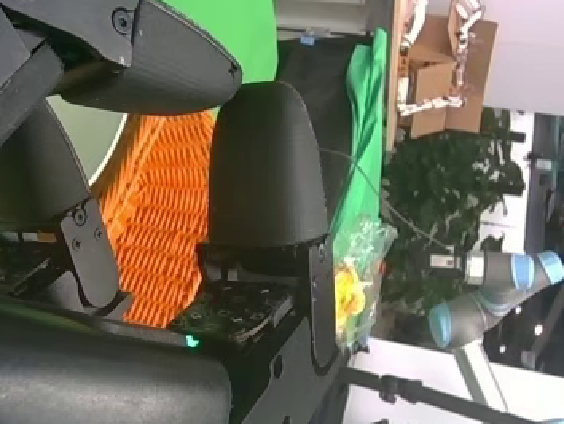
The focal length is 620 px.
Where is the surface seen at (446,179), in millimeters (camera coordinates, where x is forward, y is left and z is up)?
(4742, -1222, 240)

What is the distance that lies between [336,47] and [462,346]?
89.2 cm

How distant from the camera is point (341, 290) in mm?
1208

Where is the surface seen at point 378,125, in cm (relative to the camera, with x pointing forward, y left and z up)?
(141.8, -21.4, 19.4)

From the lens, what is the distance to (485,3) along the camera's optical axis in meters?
2.606

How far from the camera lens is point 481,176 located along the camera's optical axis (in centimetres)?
477.5

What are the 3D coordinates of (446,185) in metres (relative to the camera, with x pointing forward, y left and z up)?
(4.757, -1.227, 0.193)

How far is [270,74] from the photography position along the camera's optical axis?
0.943 metres

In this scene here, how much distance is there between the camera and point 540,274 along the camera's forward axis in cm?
138.3

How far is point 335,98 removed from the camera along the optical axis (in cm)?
133.5

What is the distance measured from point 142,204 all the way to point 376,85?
0.914 meters

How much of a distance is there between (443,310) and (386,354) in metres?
0.481

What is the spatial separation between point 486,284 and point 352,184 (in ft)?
1.248

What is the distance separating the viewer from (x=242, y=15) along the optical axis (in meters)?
0.799

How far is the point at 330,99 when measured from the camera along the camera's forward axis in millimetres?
1332

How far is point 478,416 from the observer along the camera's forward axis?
941 millimetres

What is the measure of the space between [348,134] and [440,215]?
3.739 metres
